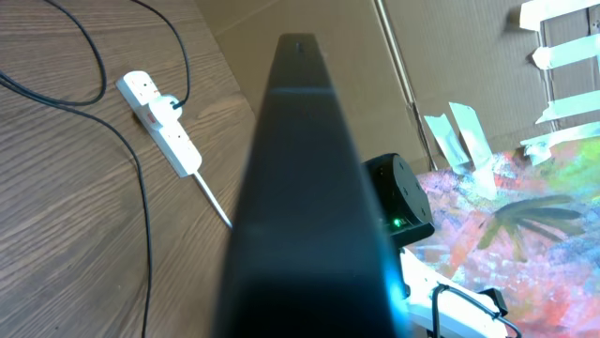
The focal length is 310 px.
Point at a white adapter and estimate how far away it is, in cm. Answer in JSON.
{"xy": [151, 104], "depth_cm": 51.5}
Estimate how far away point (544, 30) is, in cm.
69.2
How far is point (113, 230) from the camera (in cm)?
44.6
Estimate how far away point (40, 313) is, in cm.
34.4
